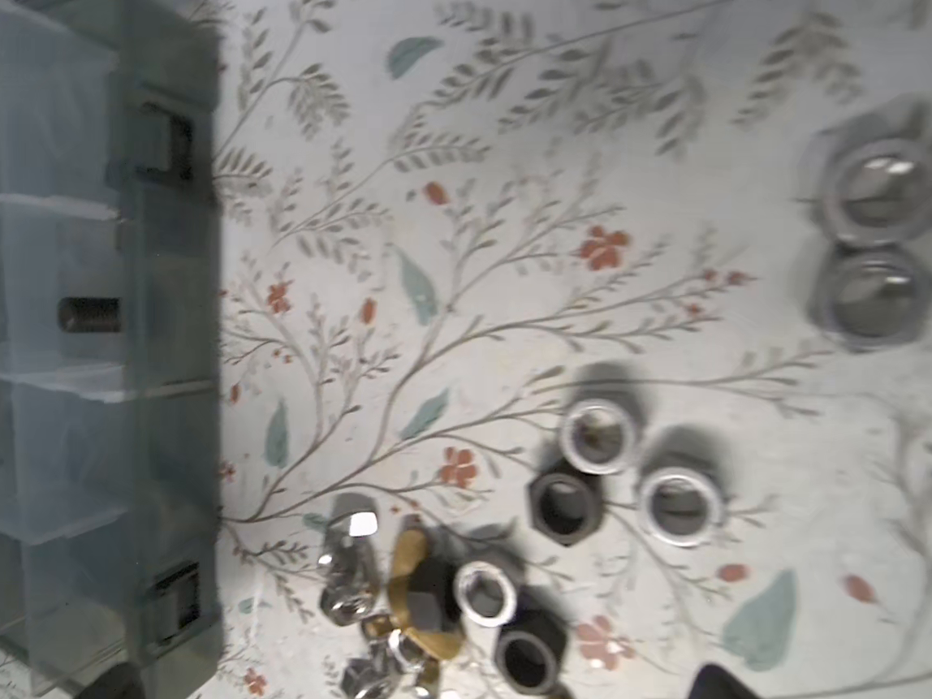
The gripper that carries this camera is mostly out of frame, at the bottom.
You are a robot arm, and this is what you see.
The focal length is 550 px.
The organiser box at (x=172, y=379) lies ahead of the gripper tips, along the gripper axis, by 15 centimetres.
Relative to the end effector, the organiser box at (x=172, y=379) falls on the left.
